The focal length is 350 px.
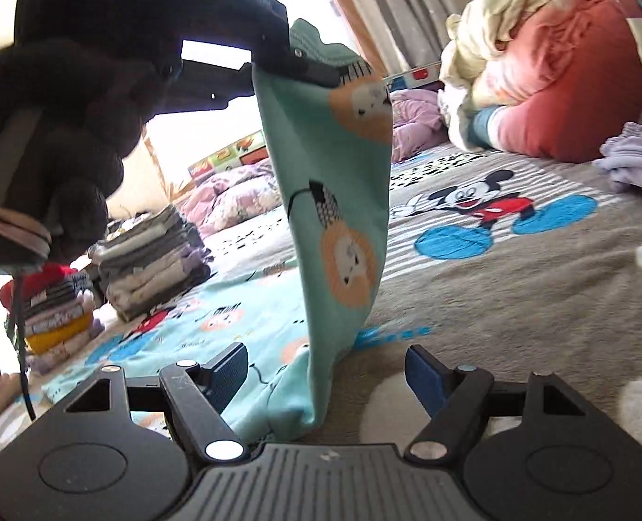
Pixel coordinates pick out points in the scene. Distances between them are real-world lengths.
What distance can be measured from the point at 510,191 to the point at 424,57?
1.504 metres

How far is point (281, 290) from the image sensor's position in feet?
1.397

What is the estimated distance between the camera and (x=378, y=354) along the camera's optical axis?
233mm

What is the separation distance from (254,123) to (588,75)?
71.35 inches

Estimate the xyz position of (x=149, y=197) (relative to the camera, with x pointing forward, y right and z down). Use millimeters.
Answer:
(2096, -1141, -421)

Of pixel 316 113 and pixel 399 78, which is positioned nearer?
pixel 316 113

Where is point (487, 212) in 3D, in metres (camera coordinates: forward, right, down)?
(0.403, 0.210, -0.062)

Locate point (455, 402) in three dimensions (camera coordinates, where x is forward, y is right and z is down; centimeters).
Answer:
(7.2, 3.1, 3.3)

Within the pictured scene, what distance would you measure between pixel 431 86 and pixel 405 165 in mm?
795

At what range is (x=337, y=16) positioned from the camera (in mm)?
1681

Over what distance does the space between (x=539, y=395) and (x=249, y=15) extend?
0.180 meters

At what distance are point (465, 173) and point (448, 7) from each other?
146.5cm

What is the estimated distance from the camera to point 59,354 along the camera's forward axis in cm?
59.3

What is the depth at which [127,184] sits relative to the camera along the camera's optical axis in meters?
2.078

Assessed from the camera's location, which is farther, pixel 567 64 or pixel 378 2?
pixel 378 2

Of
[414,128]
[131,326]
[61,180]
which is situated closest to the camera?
[61,180]

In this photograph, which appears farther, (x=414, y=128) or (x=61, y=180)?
(x=414, y=128)

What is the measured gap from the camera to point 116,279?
2.181 ft

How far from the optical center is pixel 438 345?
0.692ft

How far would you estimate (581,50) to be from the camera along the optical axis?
1.231ft

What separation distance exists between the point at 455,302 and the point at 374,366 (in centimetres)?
8.0

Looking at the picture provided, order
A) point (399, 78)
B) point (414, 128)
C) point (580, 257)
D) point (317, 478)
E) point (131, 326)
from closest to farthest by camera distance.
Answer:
point (317, 478) < point (580, 257) < point (131, 326) < point (414, 128) < point (399, 78)

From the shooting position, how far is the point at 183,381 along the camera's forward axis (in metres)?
0.083
